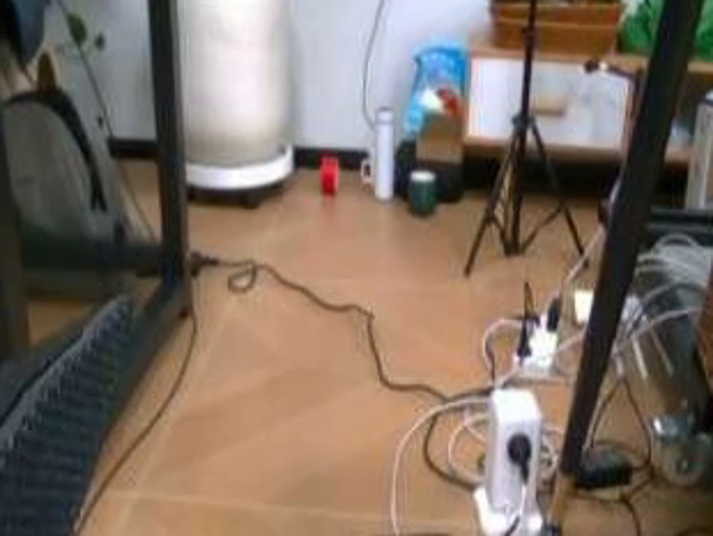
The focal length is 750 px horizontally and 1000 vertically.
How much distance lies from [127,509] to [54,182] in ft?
2.393

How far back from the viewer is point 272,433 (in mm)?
1361

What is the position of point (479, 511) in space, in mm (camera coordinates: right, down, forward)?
(200, 294, 1173)

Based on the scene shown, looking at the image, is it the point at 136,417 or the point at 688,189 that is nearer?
the point at 136,417

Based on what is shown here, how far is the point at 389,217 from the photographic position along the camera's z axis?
229.7 cm

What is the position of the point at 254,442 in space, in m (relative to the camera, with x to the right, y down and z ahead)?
(-0.184, 0.239, 1.342)

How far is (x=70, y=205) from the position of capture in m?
1.705

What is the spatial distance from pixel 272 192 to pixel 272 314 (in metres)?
0.761

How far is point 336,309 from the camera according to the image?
5.819 ft

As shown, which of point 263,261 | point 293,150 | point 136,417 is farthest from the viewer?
point 293,150

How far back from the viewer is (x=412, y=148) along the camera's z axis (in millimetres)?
2448

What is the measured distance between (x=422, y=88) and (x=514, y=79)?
337 millimetres

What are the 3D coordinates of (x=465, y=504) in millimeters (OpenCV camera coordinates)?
(182, 293, 1205)

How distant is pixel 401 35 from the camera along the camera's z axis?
100.91 inches

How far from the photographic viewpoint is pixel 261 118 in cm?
229.3

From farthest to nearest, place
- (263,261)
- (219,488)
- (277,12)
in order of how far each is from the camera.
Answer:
(277,12)
(263,261)
(219,488)

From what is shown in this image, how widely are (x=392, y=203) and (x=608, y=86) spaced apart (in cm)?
70.7

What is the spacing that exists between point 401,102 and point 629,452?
150.5cm

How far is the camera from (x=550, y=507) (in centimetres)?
114.2

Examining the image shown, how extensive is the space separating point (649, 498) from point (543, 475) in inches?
7.07

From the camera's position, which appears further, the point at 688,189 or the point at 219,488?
the point at 688,189

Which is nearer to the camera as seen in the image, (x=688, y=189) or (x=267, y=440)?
(x=267, y=440)

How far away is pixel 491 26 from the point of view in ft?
8.268
